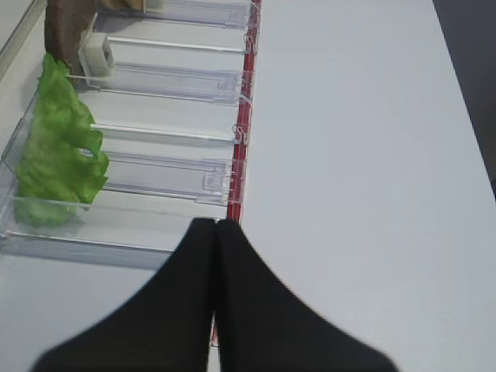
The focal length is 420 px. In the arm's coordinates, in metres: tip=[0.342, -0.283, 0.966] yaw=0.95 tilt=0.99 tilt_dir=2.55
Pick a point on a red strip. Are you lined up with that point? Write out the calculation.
Red strip: pixel (244, 124)
Where the gripper would land if lowered vertically: (227, 356)
Error right in the picture ≈ 0.017 m
Error up in the picture ≈ 0.186 m
Picture right, in the arm's axes = (cos(yaw), sin(yaw)) = (cos(0.95), sin(0.95)) = (0.582, 0.813)
Picture up, in the arm's axes = (-sin(yaw), cos(yaw)) = (-0.813, 0.582)
Move = error right × picture right + error up × picture up = 0.017 × (0.582, 0.813) + 0.186 × (-0.813, 0.582) = (-0.141, 0.122) m
Target = tip + move = (0.342, -0.283) + (-0.141, 0.122) = (0.201, -0.161) m
Distance to move = √((-0.141)² + 0.122²) = 0.186 m
Lined up (within 0.02 m)? 0.186 ≥ 0.02, so no
